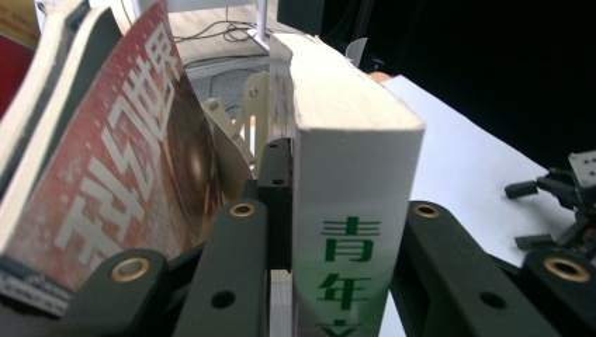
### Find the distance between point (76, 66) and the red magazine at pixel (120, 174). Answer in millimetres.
60 millimetres

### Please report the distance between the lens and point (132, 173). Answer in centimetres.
14.7 centimetres

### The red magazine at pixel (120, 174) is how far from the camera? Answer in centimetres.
13.7 centimetres

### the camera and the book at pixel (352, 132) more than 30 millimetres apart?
Yes

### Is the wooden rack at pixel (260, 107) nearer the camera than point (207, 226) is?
No

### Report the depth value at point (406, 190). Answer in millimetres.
59 millimetres

